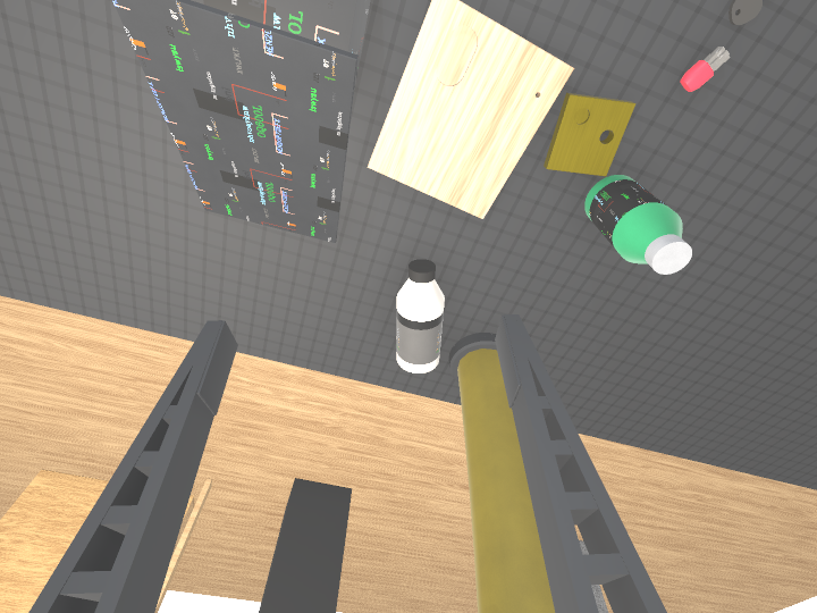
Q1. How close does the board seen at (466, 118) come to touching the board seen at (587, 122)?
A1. 0.9 cm.

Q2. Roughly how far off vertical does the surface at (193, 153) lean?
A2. 57°.

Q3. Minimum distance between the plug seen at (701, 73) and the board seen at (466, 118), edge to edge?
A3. 9.7 cm.

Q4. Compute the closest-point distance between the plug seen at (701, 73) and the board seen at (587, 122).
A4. 3.9 cm.

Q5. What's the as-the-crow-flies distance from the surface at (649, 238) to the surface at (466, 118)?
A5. 19.0 cm.

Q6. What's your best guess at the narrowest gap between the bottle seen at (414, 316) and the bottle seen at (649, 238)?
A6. 16.7 cm.

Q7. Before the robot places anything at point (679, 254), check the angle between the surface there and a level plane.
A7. 0°.

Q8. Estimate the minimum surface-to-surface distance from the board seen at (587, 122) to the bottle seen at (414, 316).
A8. 14.6 cm.

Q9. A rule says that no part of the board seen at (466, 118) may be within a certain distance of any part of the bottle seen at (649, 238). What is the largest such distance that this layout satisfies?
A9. 8.8 cm.

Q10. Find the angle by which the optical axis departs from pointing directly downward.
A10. 36°.

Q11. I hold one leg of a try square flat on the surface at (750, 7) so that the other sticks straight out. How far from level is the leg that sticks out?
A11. 90°.

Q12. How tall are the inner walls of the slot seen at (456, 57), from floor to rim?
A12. 0.4 cm.

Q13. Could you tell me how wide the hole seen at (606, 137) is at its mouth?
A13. 1.3 cm.

